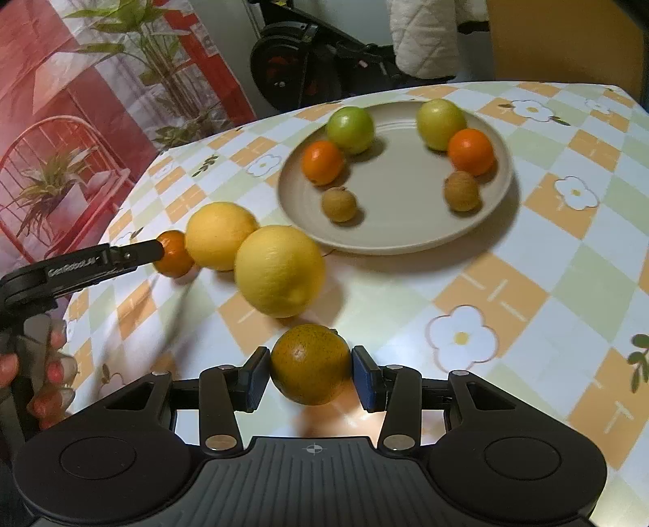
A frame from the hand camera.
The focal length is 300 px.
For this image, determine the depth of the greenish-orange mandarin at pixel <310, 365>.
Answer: 0.124 meters
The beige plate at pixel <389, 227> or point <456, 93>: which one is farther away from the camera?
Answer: point <456, 93>
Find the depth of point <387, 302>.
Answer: 0.185 meters
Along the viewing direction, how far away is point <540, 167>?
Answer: 0.190 meters
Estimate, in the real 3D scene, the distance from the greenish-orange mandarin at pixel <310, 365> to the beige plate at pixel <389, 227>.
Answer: 0.127 meters
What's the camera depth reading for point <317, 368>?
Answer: 0.124 meters
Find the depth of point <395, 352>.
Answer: 0.166 meters
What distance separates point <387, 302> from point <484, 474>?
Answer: 0.146 meters
